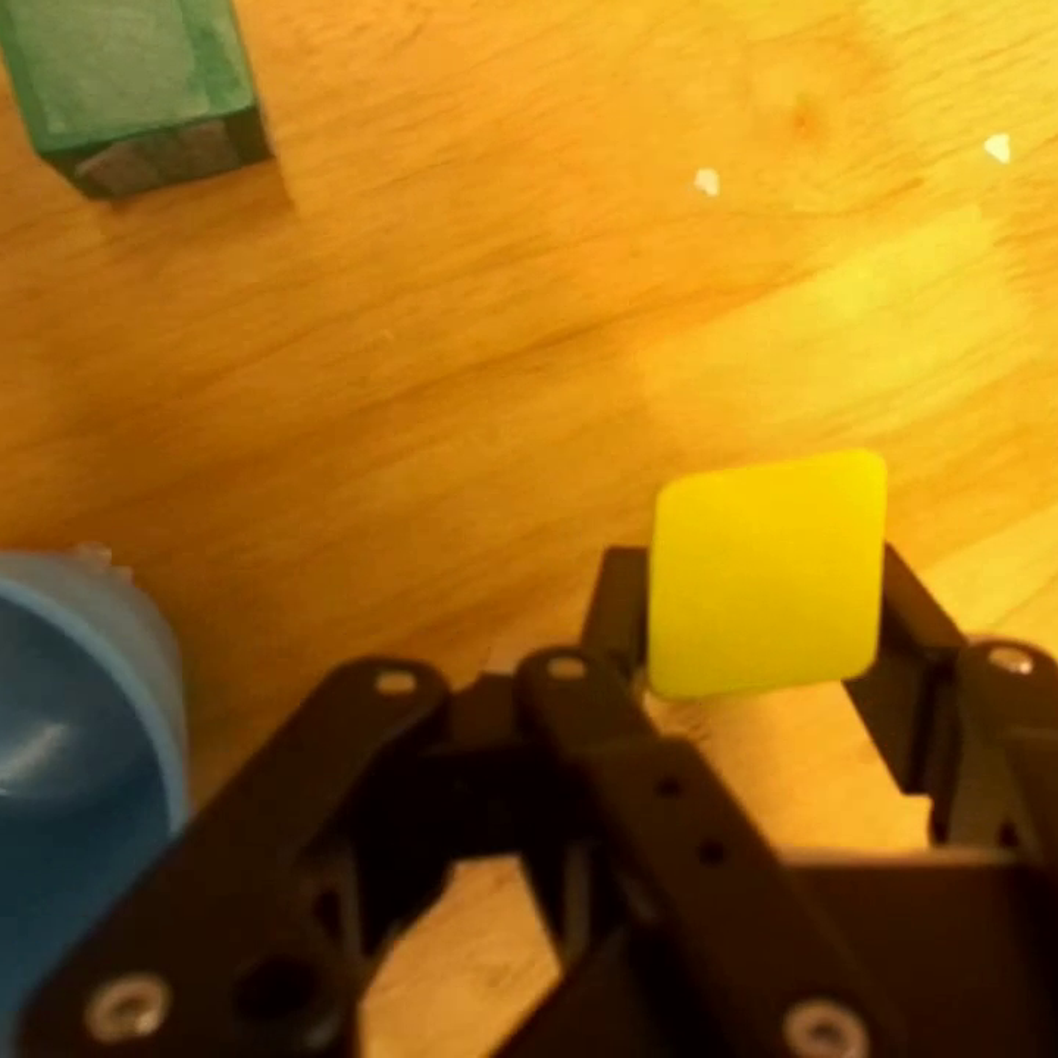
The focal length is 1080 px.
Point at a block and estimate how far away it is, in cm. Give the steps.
Position in the image: (130, 75)
Edge pixels: (19, 107), (244, 51)
Size in the image = √((244 - 19)² + (107 - 51)²) = 232 px
True size ≈ 3.8 cm
Depth = focal length × true size / size in the image = 1080 × 3.8 / 232 = 17.7 cm
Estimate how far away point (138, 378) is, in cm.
22.7
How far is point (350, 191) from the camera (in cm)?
23.1
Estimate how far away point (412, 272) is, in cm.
23.6
